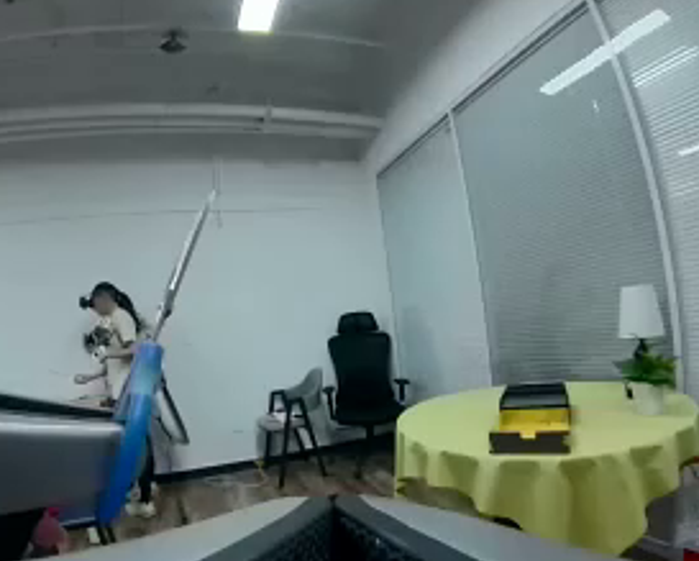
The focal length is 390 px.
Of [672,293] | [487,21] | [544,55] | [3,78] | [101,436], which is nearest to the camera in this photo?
[101,436]

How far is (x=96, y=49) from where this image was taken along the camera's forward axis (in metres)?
2.517

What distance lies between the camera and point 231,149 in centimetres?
313.7

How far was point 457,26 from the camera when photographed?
86.25 inches

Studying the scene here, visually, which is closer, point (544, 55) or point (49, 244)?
point (544, 55)

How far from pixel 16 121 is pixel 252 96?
182.5 centimetres

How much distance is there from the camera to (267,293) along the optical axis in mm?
3072

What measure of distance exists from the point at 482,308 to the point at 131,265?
2.520 meters

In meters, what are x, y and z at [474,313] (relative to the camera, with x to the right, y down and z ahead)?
(0.765, 0.200, 2.293)

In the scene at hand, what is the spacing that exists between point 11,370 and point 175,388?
4.181ft

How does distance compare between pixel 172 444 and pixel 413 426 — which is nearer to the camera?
pixel 413 426

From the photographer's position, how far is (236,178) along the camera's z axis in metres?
3.116

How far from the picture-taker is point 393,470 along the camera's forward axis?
2530 mm

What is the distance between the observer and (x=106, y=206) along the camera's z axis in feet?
8.856

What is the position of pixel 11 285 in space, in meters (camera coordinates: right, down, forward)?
(-2.543, 0.017, 2.346)

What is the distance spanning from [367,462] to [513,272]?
5.767 feet

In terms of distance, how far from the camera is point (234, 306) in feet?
9.734

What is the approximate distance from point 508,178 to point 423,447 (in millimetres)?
1553

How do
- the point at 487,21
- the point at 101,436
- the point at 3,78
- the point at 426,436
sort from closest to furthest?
the point at 101,436
the point at 426,436
the point at 487,21
the point at 3,78

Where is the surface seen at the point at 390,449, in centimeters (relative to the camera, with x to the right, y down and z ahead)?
(33.8, 137.0, 296.8)

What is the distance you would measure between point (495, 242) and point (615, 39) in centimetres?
117.2

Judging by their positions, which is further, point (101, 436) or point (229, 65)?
point (229, 65)

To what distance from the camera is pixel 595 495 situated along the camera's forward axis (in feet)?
2.371
